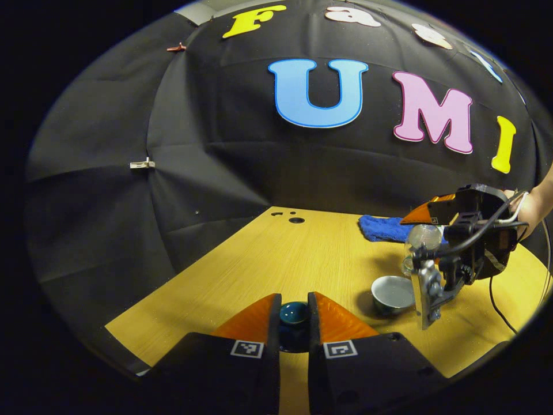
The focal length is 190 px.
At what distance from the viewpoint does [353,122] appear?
49.8cm

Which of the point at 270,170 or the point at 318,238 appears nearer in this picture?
the point at 318,238

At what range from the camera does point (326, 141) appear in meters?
0.56

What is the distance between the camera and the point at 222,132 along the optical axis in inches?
24.84

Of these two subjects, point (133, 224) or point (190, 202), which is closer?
point (133, 224)

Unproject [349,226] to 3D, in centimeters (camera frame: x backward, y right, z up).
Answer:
(-56.5, 23.9, -7.0)

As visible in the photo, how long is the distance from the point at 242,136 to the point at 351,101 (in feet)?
1.33

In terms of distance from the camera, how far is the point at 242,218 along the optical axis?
2.534ft

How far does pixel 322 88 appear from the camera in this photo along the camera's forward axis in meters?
0.47

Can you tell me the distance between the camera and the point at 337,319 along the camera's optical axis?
8.9 cm

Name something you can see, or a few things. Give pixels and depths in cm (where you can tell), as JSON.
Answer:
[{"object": "dark teal teacup lid", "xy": [294, 314], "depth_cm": 10.9}, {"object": "bottle", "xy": [421, 238]}, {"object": "wooden table", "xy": [279, 259], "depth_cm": 37.8}, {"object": "blue cloth", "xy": [385, 228], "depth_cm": 47.4}]

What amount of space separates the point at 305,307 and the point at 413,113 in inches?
26.94

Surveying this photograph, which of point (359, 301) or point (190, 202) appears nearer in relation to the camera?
point (359, 301)

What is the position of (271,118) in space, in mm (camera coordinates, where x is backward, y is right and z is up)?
(-563, -22, 348)

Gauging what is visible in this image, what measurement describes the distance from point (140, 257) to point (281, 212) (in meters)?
0.58

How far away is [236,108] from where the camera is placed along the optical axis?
1.867ft

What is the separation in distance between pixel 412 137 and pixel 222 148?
696 mm

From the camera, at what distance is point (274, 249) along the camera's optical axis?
42.5 centimetres
